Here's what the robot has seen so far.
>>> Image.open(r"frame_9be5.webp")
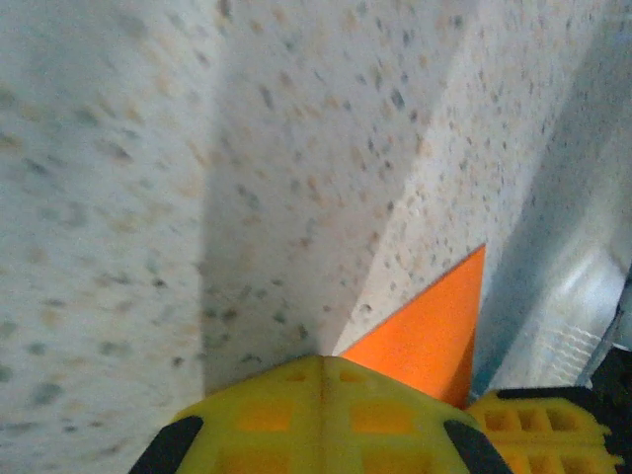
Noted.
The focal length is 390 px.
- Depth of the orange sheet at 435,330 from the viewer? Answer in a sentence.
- It's roughly 134 millimetres from the lens.
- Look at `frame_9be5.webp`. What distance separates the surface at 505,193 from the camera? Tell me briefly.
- Maybe 143 millimetres.
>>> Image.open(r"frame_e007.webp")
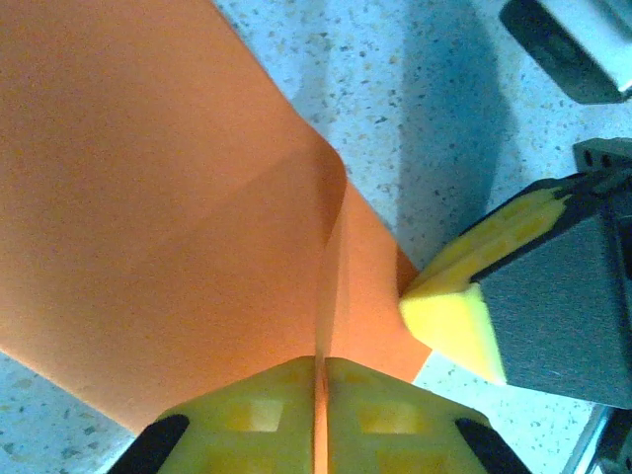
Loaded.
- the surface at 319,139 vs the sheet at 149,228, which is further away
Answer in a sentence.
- The surface at 319,139 is the farther one.
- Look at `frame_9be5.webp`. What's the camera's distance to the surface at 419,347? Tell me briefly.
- 129 millimetres or so.
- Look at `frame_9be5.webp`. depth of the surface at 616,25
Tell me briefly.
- Close to 178 millimetres.
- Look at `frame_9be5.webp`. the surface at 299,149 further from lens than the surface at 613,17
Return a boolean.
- False
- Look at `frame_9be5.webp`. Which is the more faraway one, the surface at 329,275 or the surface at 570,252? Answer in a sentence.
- The surface at 570,252 sits farther back.
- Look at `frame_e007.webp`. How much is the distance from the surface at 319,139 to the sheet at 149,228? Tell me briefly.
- Somewhere around 58 millimetres.
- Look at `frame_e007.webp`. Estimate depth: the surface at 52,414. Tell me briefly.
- 89 millimetres from the camera.
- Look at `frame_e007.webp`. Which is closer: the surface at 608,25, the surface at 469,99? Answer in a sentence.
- The surface at 608,25 is closer.
